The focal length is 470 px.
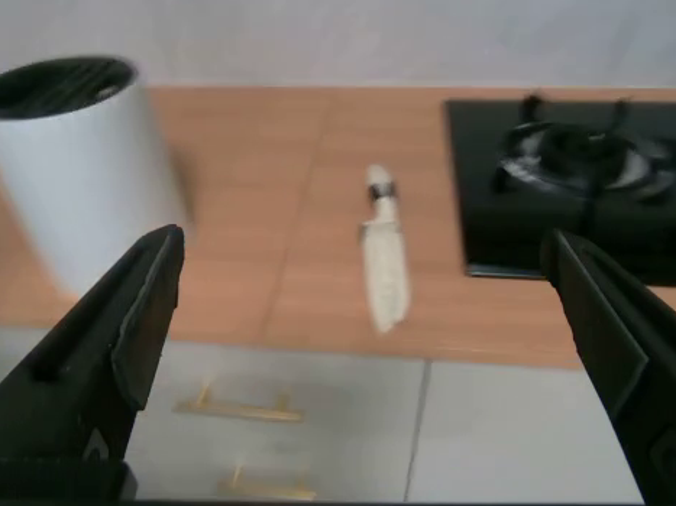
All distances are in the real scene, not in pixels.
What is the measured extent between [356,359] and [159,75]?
2.472 ft

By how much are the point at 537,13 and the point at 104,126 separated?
0.731m

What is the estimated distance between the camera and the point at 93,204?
42.5 centimetres

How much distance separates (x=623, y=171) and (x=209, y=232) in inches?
21.31

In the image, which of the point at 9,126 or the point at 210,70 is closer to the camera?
the point at 9,126

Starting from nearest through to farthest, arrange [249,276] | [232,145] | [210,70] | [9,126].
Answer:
1. [9,126]
2. [249,276]
3. [232,145]
4. [210,70]

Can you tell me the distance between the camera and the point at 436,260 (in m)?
0.514

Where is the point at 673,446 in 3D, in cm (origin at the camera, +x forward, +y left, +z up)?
(7.8, -5.6, -3.2)

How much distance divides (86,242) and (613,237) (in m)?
0.560

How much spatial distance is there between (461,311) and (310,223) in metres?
0.206

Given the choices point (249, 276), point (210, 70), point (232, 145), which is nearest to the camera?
point (249, 276)

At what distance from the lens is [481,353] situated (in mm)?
435

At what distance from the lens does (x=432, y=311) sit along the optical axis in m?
0.465

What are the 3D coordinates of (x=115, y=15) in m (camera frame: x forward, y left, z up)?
(0.856, 0.411, 0.439)

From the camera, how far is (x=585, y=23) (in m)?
0.801

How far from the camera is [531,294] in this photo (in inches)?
18.65

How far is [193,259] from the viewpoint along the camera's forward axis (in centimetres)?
52.1

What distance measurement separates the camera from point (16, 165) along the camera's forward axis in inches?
15.48

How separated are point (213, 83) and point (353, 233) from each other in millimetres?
560

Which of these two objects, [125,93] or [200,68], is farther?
[200,68]

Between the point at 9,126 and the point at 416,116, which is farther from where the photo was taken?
the point at 416,116

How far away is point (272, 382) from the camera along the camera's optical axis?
533mm

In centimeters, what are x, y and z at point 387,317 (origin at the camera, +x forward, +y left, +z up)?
(45.7, -4.7, -6.2)
